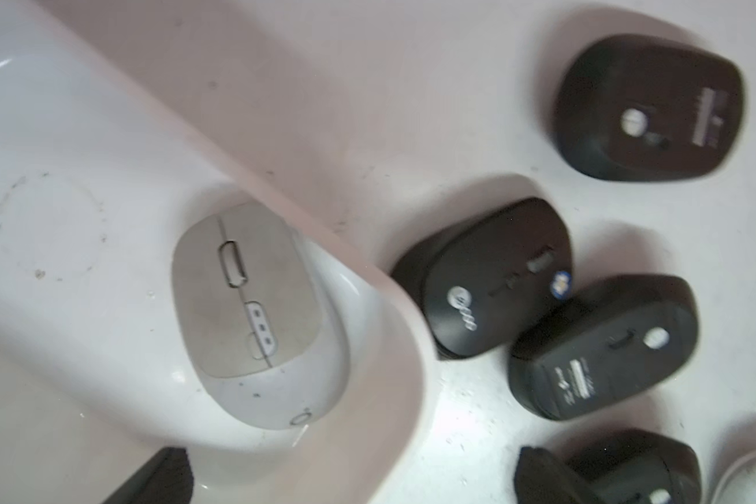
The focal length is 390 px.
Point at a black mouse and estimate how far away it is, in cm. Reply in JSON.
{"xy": [485, 277], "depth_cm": 17.9}
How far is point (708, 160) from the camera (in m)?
0.18
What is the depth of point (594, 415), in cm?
22.9
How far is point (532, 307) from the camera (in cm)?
18.8
